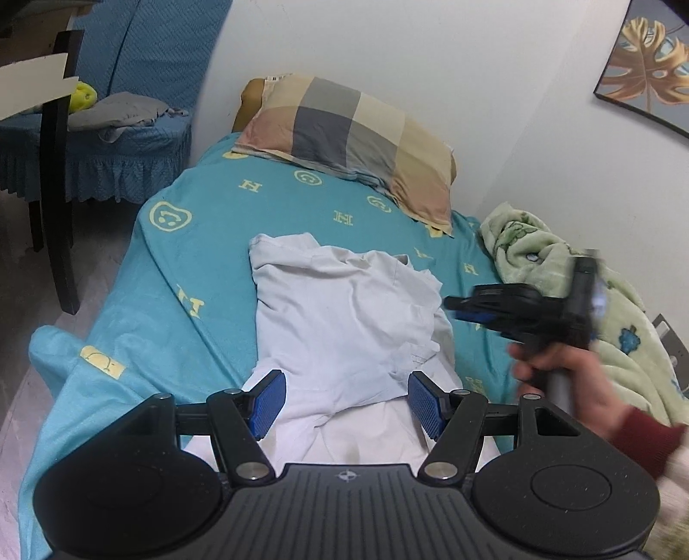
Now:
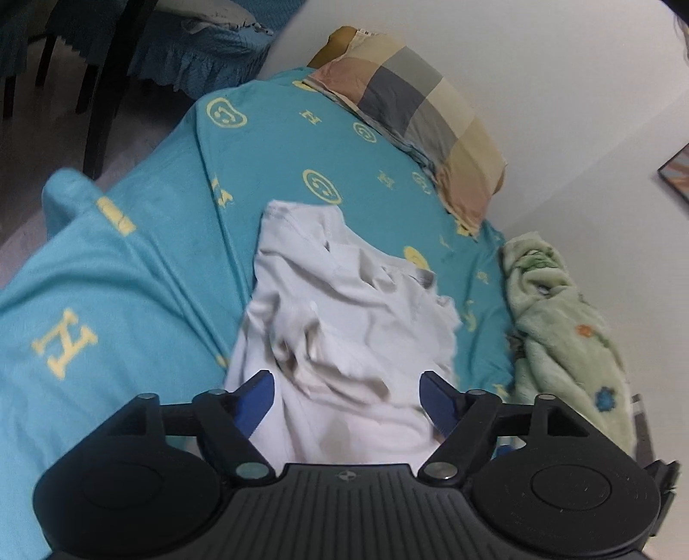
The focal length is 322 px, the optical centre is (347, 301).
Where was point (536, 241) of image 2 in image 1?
[508, 213]
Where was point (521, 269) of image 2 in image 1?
[505, 246]
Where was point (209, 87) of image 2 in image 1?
[148, 188]
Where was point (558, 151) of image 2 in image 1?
[496, 116]
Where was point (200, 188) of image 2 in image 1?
[169, 305]
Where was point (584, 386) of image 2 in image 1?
[603, 337]
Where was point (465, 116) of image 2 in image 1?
[396, 121]
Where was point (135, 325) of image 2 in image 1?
hidden
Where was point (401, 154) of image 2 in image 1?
[350, 183]
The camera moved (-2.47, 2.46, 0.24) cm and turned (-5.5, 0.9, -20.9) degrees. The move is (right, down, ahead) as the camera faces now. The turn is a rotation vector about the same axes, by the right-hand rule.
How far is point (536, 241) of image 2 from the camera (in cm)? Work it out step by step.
Match in image 1: (508, 213)
Lens distortion: too large to triangulate
Depth ≈ 87.8 cm
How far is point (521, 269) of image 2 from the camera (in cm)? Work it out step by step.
Match in image 1: (505, 246)
Lens distortion: too large to triangulate
Depth ≈ 83.6 cm
